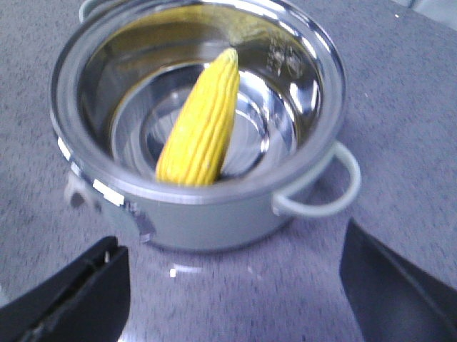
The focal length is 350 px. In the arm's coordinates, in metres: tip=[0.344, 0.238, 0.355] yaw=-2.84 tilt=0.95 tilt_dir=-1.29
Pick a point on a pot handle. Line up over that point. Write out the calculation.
Pot handle: at (284, 206)
Where the gripper would land: below the image
Offset right in the image ≈ 0.038 m
Offset up in the image ≈ 0.072 m
Image right, in the arm's axes = (cos(yaw), sin(yaw)) = (cos(-2.84), sin(-2.84)) = (-0.955, -0.297)
Image up, in the arm's axes = (-sin(yaw), cos(yaw)) = (0.297, -0.955)
Move = offset right · image right + offset up · image up = 0.038 · (-0.955, -0.297) + 0.072 · (0.297, -0.955) = (-0.015, -0.080) m
Target = tip + move = (0.344, 0.238) + (-0.015, -0.080) = (0.329, 0.158) m
Length of the move = √((-0.015)² + (-0.080)²) = 0.081 m
Lined up before the move (within 0.02 m)? 0.081 ≥ 0.02, so no
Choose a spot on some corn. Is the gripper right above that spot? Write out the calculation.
Corn: at (191, 159)
Where the gripper would land: below the image
Offset right in the image ≈ -0.031 m
Offset up in the image ≈ 0.126 m
Image right, in the arm's axes = (cos(yaw), sin(yaw)) = (cos(-2.84), sin(-2.84)) = (-0.955, -0.297)
Image up, in the arm's axes = (-sin(yaw), cos(yaw)) = (0.297, -0.955)
Move = offset right · image right + offset up · image up = -0.031 · (-0.955, -0.297) + 0.126 · (0.297, -0.955) = (0.067, -0.111) m
Target = tip + move = (0.344, 0.238) + (0.067, -0.111) = (0.411, 0.127) m
Length of the move = √(0.067² + (-0.111)²) = 0.130 m
Lined up (within 0.02 m)? 0.130 ≥ 0.02, so no
